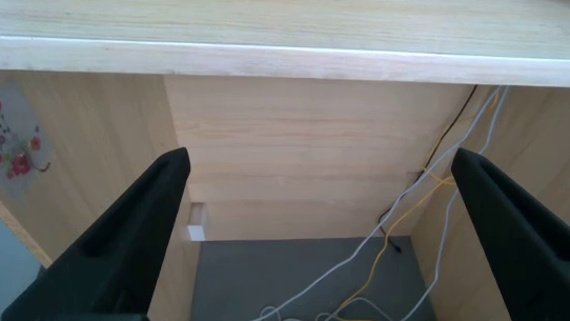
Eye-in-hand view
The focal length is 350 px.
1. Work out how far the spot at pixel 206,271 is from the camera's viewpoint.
The spot at pixel 206,271 appears at a camera distance of 103.3 cm.
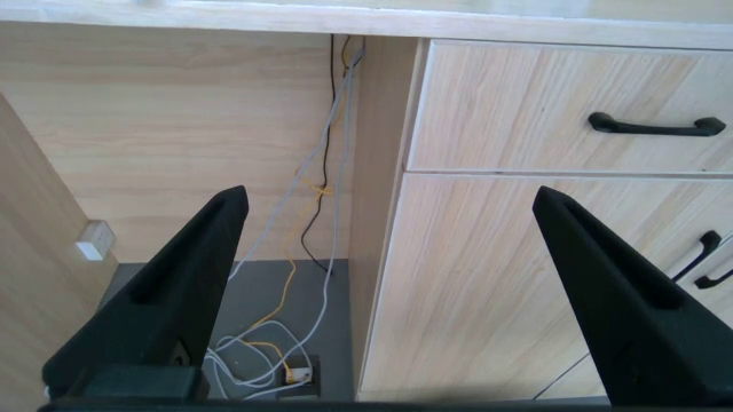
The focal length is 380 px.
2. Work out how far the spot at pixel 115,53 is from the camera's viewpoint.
The spot at pixel 115,53 appears at a camera distance of 69.4 cm.
